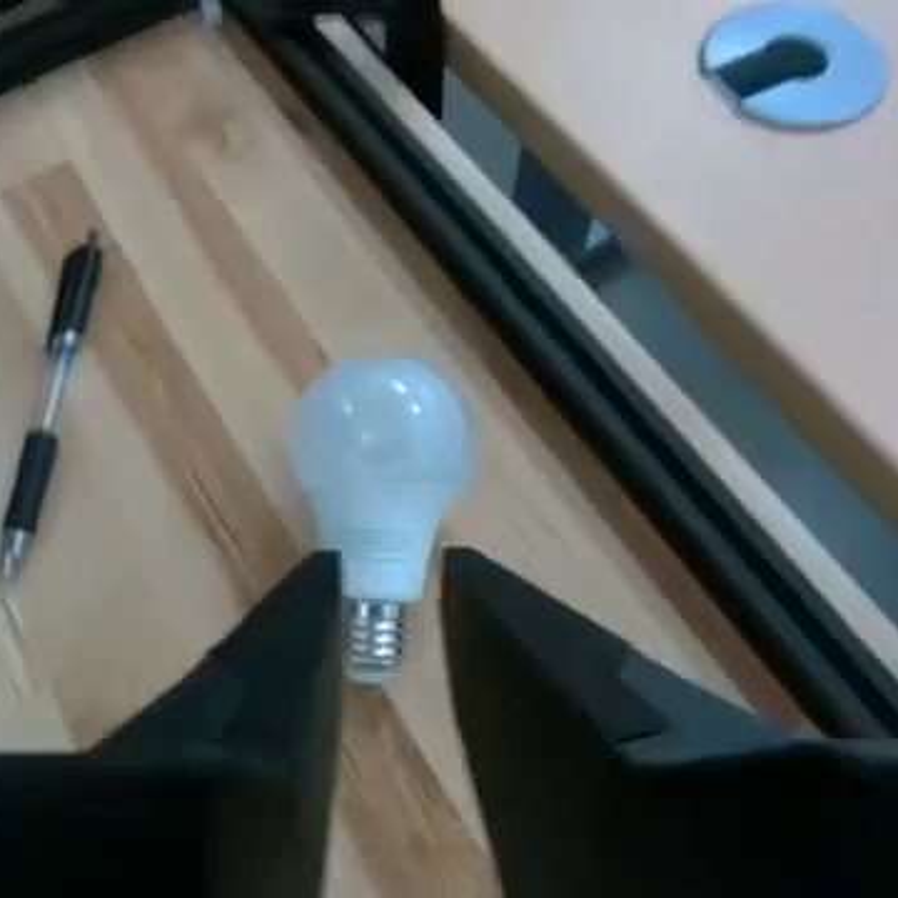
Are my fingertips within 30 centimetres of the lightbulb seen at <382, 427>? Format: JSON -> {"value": true}
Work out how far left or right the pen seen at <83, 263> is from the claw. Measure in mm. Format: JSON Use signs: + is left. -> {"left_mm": 113}
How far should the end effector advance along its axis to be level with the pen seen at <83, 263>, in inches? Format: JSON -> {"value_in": 9.2}
